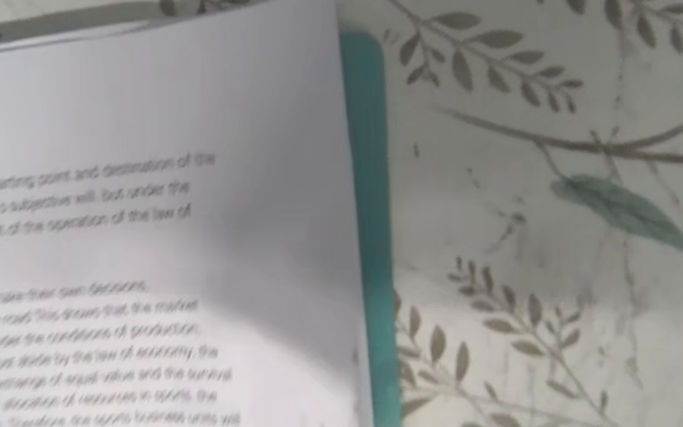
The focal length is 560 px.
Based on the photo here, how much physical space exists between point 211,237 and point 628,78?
10.4 centimetres

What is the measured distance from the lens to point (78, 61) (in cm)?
13.3

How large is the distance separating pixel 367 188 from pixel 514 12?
1.97 inches

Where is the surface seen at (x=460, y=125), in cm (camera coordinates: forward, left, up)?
(14.5, -2.7, 1.9)

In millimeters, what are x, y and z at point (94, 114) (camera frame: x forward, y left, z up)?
(132, 62, 23)

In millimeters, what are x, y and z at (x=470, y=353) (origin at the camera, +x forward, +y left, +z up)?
(147, -31, -34)

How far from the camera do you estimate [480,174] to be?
14.6cm

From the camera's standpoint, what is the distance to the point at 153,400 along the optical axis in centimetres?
13.7

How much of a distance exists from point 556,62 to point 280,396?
100 mm

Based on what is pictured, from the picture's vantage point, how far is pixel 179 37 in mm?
135

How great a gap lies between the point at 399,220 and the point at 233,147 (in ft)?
0.146

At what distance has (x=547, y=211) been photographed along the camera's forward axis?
0.148 meters

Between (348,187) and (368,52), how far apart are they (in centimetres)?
3.0

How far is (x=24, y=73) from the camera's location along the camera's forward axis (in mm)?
131

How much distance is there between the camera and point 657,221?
0.151m

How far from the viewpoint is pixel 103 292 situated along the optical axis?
0.134 meters

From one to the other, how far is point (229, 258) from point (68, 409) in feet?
0.191

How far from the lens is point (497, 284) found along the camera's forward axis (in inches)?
5.81
